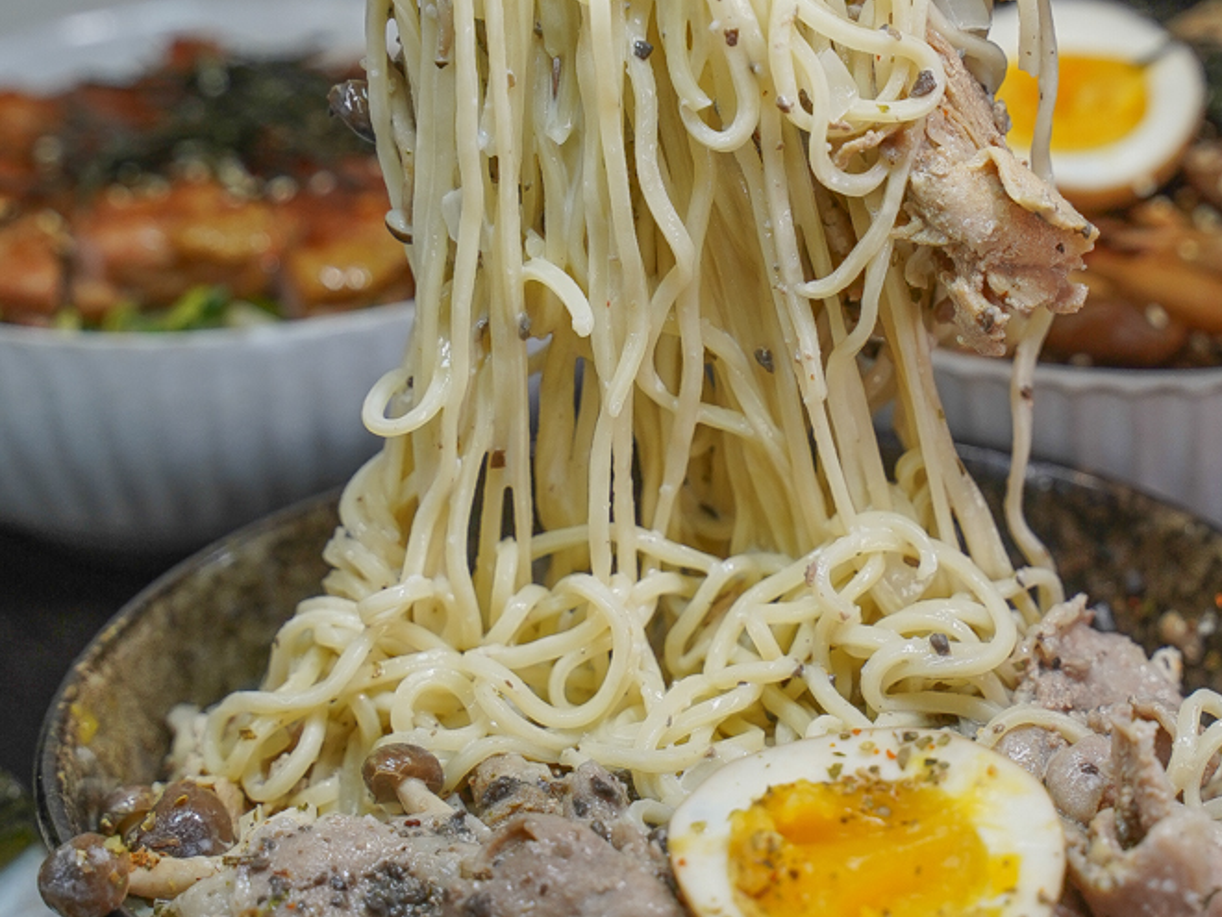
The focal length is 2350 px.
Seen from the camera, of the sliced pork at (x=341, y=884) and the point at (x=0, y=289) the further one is the point at (x=0, y=289).
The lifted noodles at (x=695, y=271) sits 358 mm from the camera.
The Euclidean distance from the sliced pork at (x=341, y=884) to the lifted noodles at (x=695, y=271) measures 104 mm.
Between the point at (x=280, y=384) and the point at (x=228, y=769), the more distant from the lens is the point at (x=280, y=384).
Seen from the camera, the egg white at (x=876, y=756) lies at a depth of 329 mm.
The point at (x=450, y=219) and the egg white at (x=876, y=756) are 104 mm apart.
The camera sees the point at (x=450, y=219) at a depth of 361 mm.
